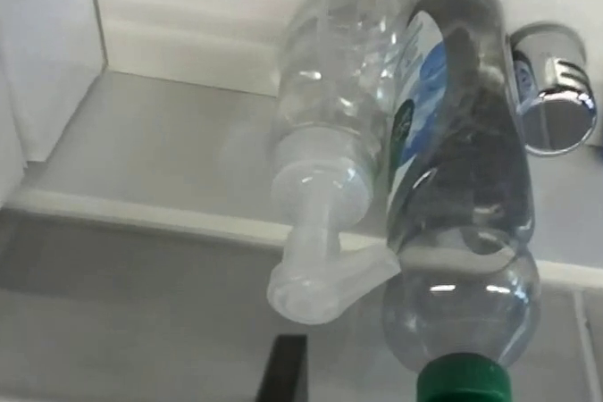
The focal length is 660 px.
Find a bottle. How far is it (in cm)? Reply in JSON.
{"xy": [460, 297], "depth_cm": 20.6}
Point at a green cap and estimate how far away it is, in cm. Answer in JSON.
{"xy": [464, 382], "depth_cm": 19.4}
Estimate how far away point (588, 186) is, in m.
0.359
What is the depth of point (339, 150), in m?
0.251
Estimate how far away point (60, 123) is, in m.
0.317
